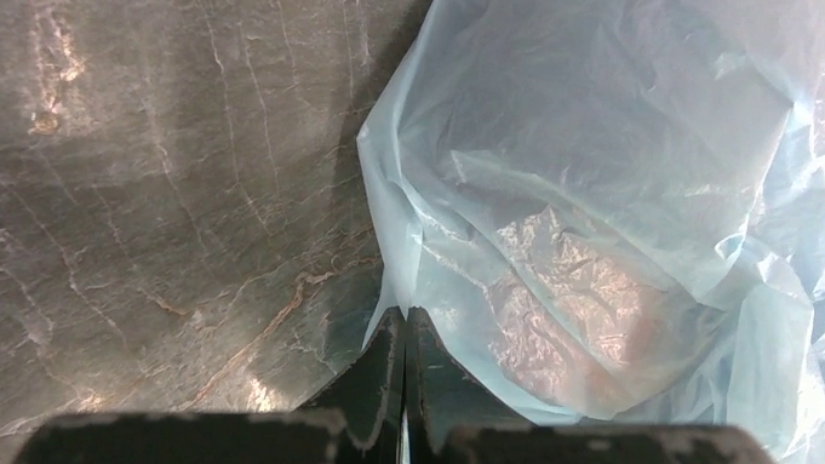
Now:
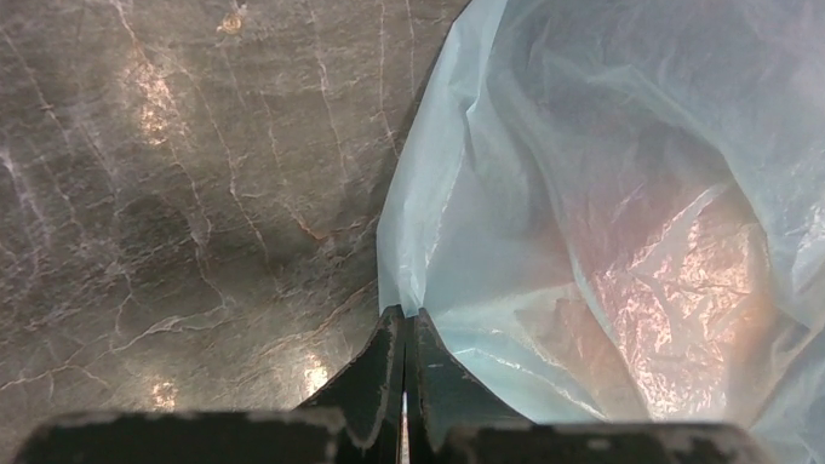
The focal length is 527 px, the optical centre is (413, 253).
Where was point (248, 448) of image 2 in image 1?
on the gripper
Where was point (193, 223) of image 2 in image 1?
[29, 325]
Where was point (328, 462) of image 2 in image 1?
on the gripper
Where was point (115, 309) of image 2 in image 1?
out of view
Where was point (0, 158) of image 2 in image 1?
out of view
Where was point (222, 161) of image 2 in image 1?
[56, 259]
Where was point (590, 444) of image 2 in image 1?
on the gripper
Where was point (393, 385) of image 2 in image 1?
on the gripper
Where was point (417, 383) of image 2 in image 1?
on the gripper
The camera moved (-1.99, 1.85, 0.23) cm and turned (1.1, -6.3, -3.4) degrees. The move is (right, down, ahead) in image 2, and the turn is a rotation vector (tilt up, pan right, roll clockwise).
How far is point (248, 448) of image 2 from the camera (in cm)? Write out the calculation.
Same point in image 1: it moves with the camera, so can't triangulate
Depth: about 3.2 cm
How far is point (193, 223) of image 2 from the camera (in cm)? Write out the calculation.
Same point in image 1: (29, 325)
Lens distortion: small
Without the rotation = (29, 325) rotated by (-1.1, 6.3, 3.4) degrees = (107, 310)
Disparity in y = 310 - 223 = 87 px
Pixels from centre = 310 - 253 = 57 px
Depth = (focal length * move down - pixels from centre * move ahead) / disparity = (527 * 1.85 - 57 * 0.23) / 87 = (974.95 - 13.11) / 87 = 961.84 / 87 = 11.1 cm
